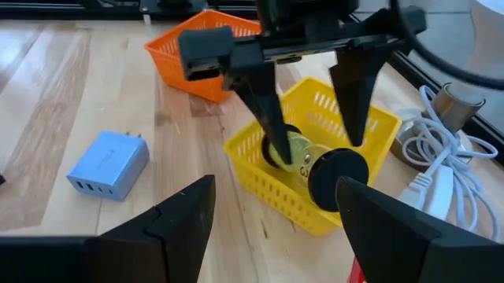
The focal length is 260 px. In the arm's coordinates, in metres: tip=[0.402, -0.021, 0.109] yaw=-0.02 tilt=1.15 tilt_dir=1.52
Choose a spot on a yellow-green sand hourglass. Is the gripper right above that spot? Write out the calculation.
Yellow-green sand hourglass: at (316, 167)
Spot straight below the gripper: (252, 278)
Offset right in the picture ≈ 0.036 m
Offset up in the picture ≈ 0.047 m
Picture right, in the arm's axes = (cos(yaw), sin(yaw)) = (cos(-0.02), sin(-0.02)) = (1.000, -0.020)
Picture up, in the arm's axes = (-sin(yaw), cos(yaw)) = (0.020, 1.000)
Move = offset right × picture right + offset up × picture up = 0.036 × (1.000, -0.020) + 0.047 × (0.020, 1.000) = (0.037, 0.046) m
Goal = tip + move = (0.402, -0.021) + (0.037, 0.046) = (0.439, 0.025) m
Length of the move = √(0.037² + 0.046²) = 0.059 m
Lined up (within 0.02 m)? 0.059 ≥ 0.02, so no
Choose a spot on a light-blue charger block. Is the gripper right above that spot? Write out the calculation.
Light-blue charger block: at (109, 164)
Spot straight below the gripper: (252, 278)
Offset right in the picture ≈ -0.129 m
Offset up in the picture ≈ 0.078 m
Picture right, in the arm's axes = (cos(yaw), sin(yaw)) = (cos(-0.02), sin(-0.02)) = (1.000, -0.020)
Picture up, in the arm's axes = (-sin(yaw), cos(yaw)) = (0.020, 1.000)
Move = offset right × picture right + offset up × picture up = -0.129 × (1.000, -0.020) + 0.078 × (0.020, 1.000) = (-0.127, 0.081) m
Goal = tip + move = (0.402, -0.021) + (-0.127, 0.081) = (0.275, 0.060) m
Length of the move = √((-0.127)² + 0.081²) = 0.151 m
Lined up (within 0.02 m)? 0.151 ≥ 0.02, so no
